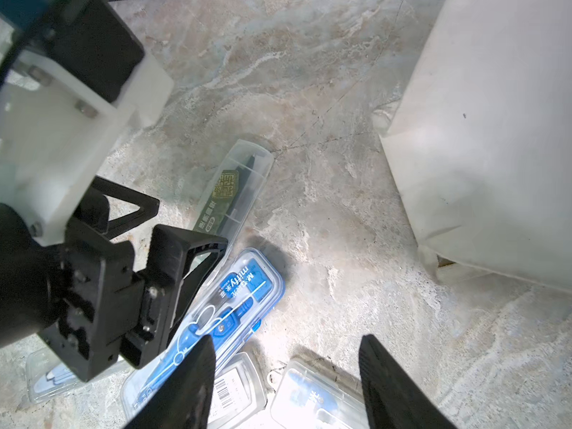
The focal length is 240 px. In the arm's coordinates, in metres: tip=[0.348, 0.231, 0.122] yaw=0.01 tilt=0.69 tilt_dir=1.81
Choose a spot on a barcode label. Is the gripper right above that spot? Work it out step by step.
Barcode label: at (230, 399)
Where the gripper would land: (308, 304)
Offset right in the picture ≈ -0.067 m
Offset up in the picture ≈ -0.073 m
Picture right, in the arm's axes = (cos(yaw), sin(yaw)) = (cos(0.01), sin(0.01)) = (1.000, 0.010)
Picture up, in the arm's axes = (-sin(yaw), cos(yaw)) = (-0.010, 1.000)
Move = offset right × picture right + offset up × picture up = -0.067 × (1.000, 0.010) + (-0.073) × (-0.010, 1.000) = (-0.066, -0.074) m
New position = tip + move = (0.348, 0.231) + (-0.066, -0.074) = (0.282, 0.157) m
Length of the move = √((-0.066)² + (-0.074)²) = 0.099 m
Lined up (within 0.02 m)? 0.099 ≥ 0.02, so no
